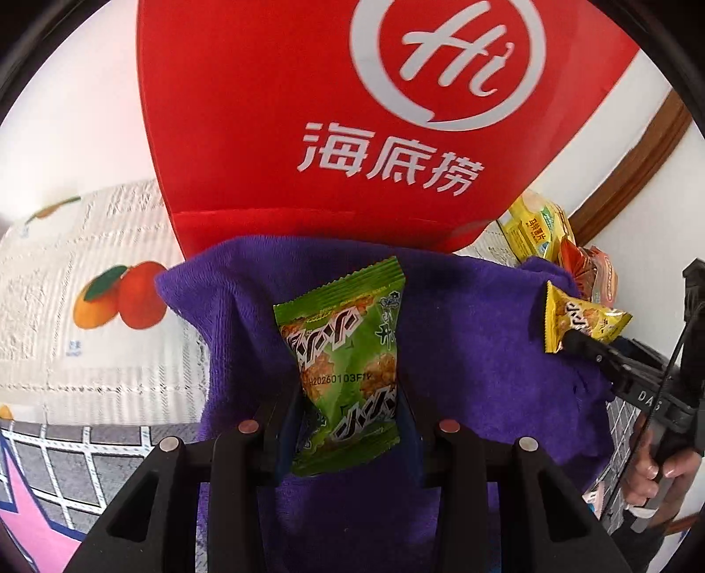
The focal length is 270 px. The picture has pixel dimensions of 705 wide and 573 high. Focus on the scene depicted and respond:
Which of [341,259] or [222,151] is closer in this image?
[222,151]

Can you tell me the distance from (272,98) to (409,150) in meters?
0.07

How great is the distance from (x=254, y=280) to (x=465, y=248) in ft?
0.67

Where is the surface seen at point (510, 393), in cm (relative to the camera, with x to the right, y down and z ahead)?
(12.7, 6.8, 17.7)

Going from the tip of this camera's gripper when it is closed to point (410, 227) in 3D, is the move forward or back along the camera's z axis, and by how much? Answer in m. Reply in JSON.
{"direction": "forward", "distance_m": 0.033}

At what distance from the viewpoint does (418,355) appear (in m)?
0.17

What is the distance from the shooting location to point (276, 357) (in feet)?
0.44

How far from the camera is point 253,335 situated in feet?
0.41

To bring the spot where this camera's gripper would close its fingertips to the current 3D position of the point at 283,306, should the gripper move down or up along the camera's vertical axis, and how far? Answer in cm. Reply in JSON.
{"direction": "up", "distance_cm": 3.5}

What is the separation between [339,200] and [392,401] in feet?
0.33

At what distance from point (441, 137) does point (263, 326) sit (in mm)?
125

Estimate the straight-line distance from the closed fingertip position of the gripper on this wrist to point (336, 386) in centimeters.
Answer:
4.0

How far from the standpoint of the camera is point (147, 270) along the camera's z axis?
144 mm

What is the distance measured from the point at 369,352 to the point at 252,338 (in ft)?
0.20

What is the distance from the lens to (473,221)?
17.0cm

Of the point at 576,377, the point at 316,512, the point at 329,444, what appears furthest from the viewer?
the point at 576,377

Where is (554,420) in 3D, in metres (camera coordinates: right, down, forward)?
(0.190, 0.104, 0.178)

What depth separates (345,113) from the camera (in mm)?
86

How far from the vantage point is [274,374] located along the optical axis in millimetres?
132

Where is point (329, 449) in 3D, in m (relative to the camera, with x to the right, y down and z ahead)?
(-0.007, 0.052, 0.089)

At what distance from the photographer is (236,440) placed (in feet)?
0.22

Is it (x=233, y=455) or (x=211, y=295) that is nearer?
(x=233, y=455)

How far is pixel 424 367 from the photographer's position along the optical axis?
0.542 ft

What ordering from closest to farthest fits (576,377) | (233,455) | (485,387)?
(233,455), (485,387), (576,377)

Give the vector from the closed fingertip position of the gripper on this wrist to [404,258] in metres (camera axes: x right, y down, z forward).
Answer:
(0.035, -0.064, 0.031)

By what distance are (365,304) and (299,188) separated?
6.7 cm

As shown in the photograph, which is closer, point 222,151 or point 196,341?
point 222,151
